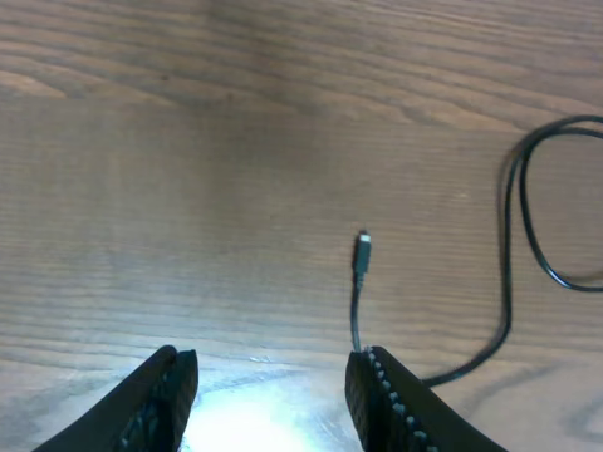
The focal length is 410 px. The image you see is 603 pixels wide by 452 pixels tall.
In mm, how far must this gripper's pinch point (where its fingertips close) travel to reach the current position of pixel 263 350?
190

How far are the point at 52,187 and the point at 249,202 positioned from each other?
13.1 cm

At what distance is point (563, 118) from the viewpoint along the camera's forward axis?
34.2cm

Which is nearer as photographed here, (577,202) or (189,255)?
(189,255)

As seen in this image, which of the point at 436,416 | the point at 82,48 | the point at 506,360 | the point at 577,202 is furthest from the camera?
the point at 577,202

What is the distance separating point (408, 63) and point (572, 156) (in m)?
0.153

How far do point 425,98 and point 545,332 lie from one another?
0.201m

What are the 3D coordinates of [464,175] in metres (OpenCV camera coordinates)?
(0.123, -0.039, 0.319)

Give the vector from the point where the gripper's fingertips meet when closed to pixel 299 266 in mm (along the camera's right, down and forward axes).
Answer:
(6, -5, 192)

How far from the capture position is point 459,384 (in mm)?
305

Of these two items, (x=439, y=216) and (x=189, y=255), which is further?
(x=439, y=216)

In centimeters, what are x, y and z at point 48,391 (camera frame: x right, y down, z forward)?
(-16.1, 10.5, 24.7)

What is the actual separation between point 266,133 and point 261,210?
5.5 cm

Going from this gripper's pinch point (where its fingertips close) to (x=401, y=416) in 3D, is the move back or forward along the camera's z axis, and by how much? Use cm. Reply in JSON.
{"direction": "back", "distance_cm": 2.5}

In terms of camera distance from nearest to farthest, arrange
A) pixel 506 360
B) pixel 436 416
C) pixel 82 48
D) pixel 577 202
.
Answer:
pixel 436 416 < pixel 82 48 < pixel 506 360 < pixel 577 202

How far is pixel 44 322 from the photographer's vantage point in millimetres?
249

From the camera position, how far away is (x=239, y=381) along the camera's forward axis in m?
0.272

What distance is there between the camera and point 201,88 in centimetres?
28.3

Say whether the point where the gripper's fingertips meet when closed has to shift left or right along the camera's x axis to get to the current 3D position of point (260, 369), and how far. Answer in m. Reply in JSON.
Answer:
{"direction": "left", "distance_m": 0.021}

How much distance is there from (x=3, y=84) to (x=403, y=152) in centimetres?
28.2

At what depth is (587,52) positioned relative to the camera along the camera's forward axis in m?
0.352

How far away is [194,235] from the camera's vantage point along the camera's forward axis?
274 mm

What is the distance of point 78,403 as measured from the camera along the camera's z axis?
0.250 meters

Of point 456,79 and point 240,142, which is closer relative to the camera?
point 240,142

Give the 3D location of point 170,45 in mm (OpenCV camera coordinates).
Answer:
(-93, -127, 281)

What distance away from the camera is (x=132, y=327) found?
260 millimetres

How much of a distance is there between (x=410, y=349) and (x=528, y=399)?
0.102 meters
